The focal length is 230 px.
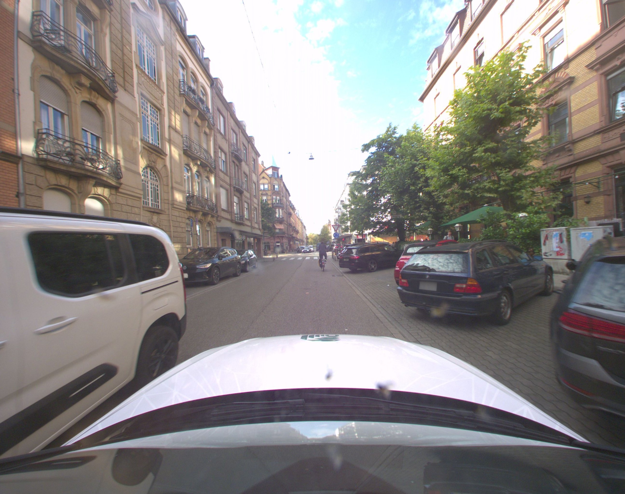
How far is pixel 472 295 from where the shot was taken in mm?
3689

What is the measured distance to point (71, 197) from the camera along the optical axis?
8.18m

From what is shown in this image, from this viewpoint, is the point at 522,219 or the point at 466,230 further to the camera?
the point at 466,230

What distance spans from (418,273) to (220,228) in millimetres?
18384

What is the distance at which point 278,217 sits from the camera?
57460 millimetres

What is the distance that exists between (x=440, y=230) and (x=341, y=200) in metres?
43.9

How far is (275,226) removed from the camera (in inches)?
2238

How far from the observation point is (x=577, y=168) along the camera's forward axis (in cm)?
1038

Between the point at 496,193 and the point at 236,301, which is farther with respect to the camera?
the point at 496,193

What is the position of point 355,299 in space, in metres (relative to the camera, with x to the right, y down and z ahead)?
(1.07, 1.49, 6.56)

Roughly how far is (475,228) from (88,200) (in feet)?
72.0

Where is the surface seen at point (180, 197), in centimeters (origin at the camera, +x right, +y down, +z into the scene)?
(-825, -289, 1419)

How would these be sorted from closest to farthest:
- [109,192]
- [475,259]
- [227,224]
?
[475,259]
[109,192]
[227,224]

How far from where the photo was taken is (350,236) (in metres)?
56.2

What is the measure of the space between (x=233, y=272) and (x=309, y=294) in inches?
240

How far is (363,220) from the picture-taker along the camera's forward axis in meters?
27.9

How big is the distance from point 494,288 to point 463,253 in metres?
2.62

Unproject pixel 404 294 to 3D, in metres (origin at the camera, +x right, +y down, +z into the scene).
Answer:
(1.73, 0.96, 4.65)

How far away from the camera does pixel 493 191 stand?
1035cm

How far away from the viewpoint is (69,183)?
7902 millimetres

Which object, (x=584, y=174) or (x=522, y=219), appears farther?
(x=584, y=174)

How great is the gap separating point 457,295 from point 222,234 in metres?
19.8

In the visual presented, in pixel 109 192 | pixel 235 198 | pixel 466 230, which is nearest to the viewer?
pixel 109 192
